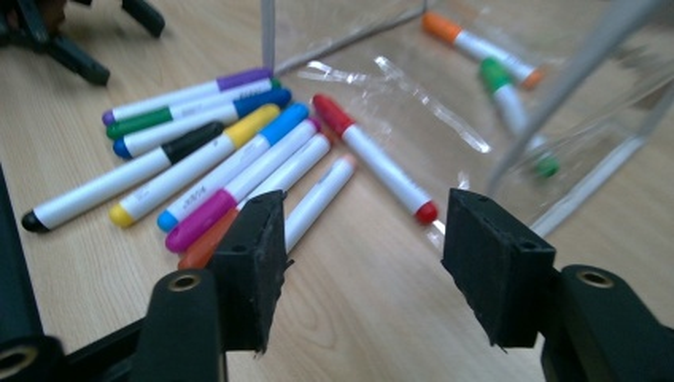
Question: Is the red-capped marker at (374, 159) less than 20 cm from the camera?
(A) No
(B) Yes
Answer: A

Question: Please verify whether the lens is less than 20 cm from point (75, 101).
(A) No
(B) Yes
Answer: A

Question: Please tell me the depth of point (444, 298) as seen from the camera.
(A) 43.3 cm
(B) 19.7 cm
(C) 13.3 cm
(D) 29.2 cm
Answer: B

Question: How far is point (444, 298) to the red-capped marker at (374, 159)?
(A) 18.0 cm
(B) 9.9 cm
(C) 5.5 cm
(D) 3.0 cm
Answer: B

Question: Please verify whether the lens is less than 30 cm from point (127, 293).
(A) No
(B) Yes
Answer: B

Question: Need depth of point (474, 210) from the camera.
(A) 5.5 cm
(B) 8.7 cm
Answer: B

